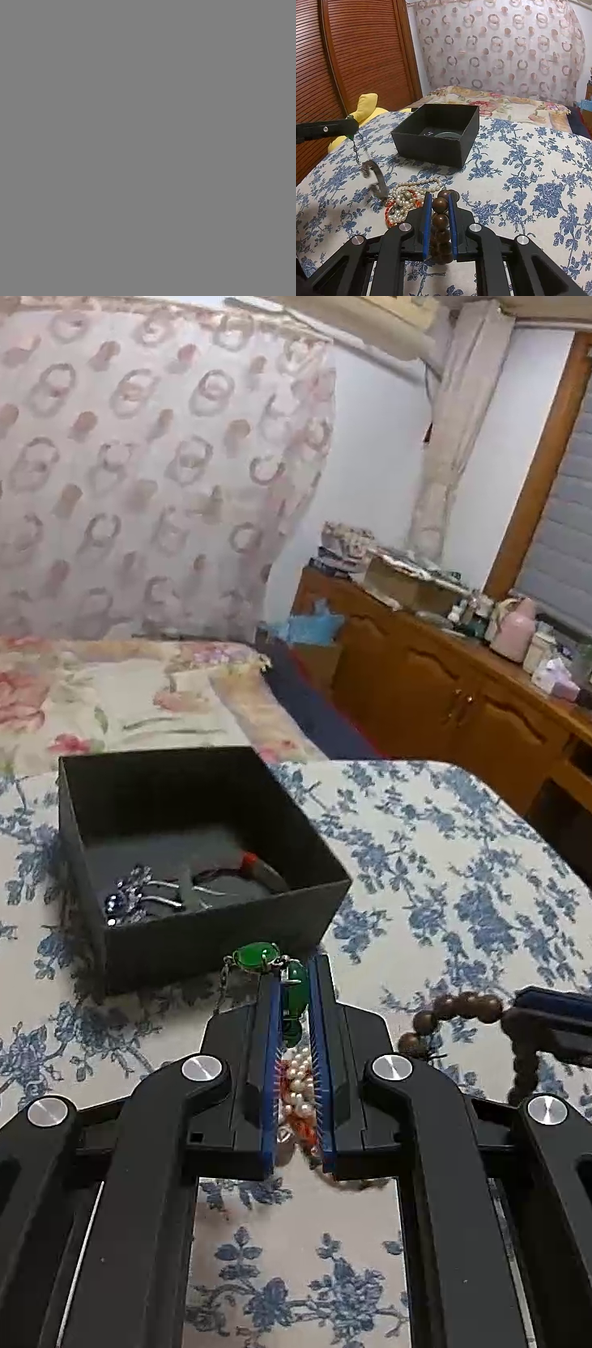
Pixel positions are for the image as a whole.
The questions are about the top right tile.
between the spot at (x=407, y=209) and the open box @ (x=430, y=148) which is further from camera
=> open box @ (x=430, y=148)
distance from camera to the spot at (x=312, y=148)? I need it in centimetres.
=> 65.9
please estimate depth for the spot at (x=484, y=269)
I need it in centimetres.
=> 4.7
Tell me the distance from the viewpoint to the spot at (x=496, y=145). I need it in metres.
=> 0.280
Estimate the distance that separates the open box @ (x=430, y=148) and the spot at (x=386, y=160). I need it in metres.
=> 0.107
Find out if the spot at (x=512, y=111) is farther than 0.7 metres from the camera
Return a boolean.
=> True
